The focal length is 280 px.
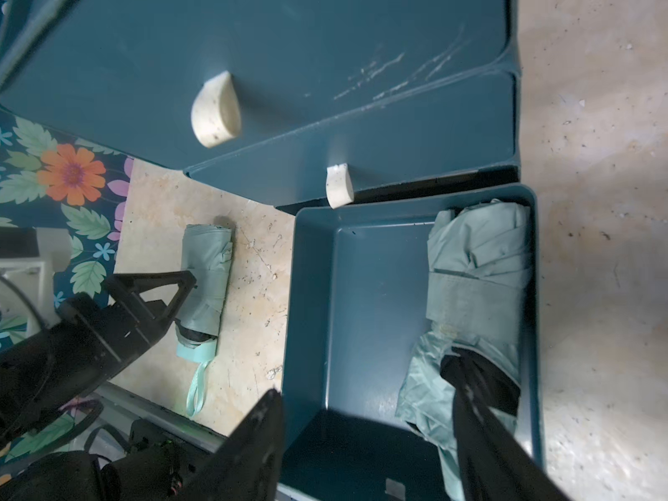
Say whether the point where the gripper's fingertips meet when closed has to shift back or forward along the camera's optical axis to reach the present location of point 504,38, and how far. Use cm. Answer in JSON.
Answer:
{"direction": "back", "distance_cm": 2.2}

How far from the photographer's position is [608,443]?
0.523 feet

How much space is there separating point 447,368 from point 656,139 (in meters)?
0.19

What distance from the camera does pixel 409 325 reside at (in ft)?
0.77

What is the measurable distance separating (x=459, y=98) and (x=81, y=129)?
15.8 cm

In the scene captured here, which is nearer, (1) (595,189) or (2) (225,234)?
(1) (595,189)

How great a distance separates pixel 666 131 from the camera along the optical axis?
160mm

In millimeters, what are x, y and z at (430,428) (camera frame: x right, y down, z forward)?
(60, 102, 170)

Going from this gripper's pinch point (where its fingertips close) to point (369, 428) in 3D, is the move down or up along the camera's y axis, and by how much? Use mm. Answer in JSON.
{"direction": "down", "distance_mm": 95}

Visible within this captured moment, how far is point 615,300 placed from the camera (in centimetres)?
16.5

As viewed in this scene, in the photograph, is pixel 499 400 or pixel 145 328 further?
pixel 145 328

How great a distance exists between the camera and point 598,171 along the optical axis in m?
0.18

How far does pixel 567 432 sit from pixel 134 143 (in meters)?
0.29

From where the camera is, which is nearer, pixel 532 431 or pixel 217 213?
pixel 532 431

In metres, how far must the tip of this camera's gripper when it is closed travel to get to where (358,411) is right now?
0.18

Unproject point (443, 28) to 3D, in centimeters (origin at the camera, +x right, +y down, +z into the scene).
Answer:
(3.0, -5.7, 7.3)

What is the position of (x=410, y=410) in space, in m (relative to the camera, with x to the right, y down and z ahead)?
(0.051, 0.098, 0.183)

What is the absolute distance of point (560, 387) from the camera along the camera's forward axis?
175mm

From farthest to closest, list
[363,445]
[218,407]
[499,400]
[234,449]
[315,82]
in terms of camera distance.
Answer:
[218,407] > [363,445] > [499,400] > [315,82] > [234,449]

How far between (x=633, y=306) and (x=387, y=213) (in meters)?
0.17

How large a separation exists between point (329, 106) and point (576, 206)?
189 mm

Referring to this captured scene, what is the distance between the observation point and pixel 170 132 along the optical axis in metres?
0.13

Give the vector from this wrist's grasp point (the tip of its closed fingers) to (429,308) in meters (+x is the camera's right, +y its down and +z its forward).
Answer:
(0.056, -0.013, 0.089)

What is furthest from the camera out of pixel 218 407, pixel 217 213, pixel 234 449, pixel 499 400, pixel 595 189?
pixel 217 213

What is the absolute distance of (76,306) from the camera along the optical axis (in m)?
0.24

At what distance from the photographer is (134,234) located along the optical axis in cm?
55.0

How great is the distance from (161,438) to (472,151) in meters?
0.47
